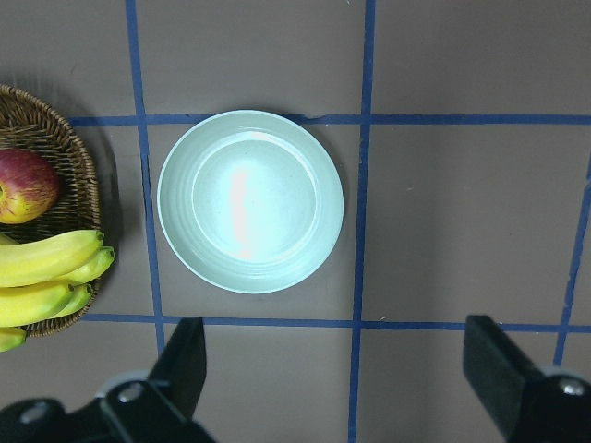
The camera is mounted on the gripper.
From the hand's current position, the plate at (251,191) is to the left.
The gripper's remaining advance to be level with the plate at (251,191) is 0.316 metres.
